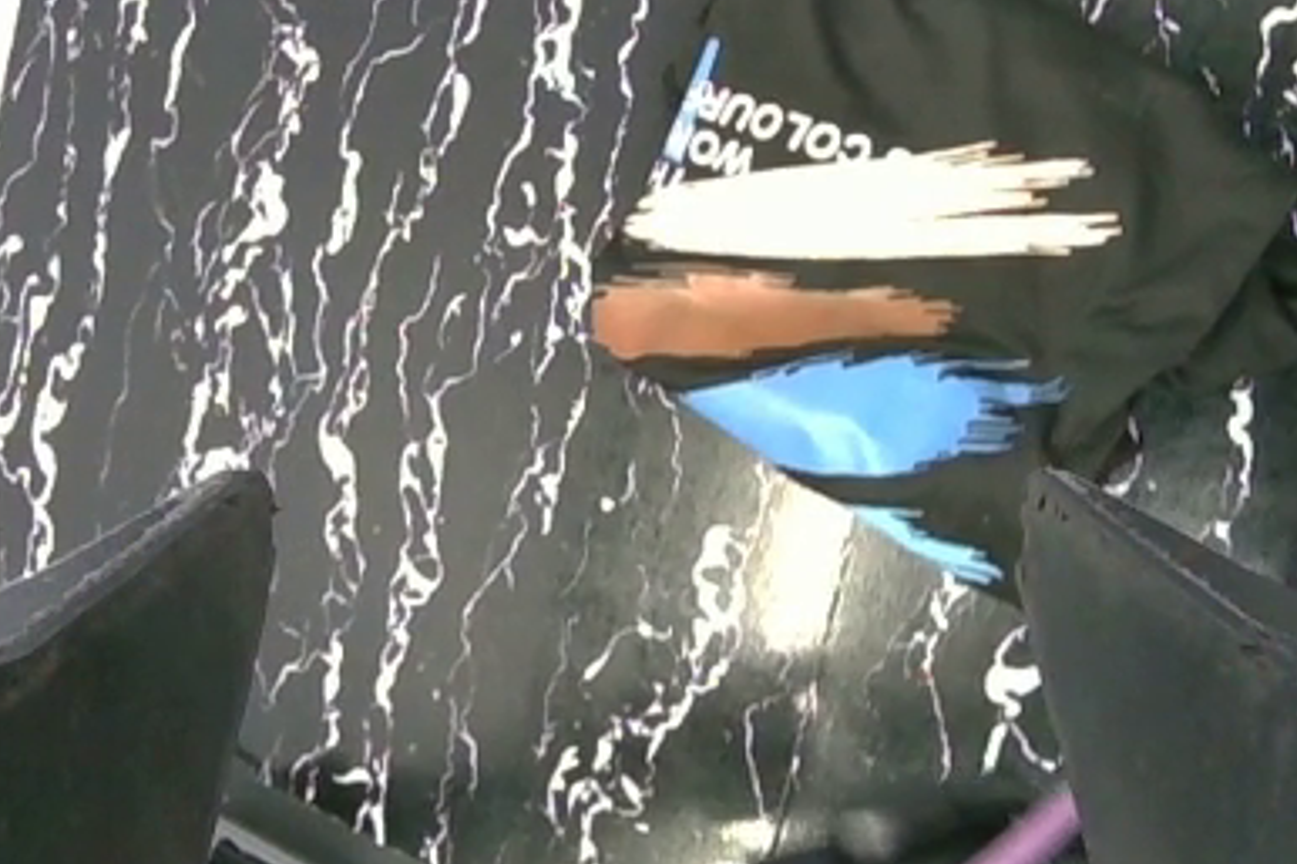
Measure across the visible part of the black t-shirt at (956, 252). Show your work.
Real size ≈ 19.8 cm
Endpoints: (799, 476), (1105, 42)
Apparent size = √((1105 − 799)² + (476 − 42)²) = 531 px
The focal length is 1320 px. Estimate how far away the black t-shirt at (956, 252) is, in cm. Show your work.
Distance = focal length × real size ÷ apparent size = 1320 × 19.8 ÷ 531 = 49.2 cm
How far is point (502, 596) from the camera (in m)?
0.62
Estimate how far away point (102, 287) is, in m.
0.76
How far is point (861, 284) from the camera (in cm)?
49.8
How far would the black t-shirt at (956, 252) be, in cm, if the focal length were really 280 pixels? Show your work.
Distance = focal length × real size ÷ apparent size = 280 × 19.8 ÷ 531 = 10.4 cm
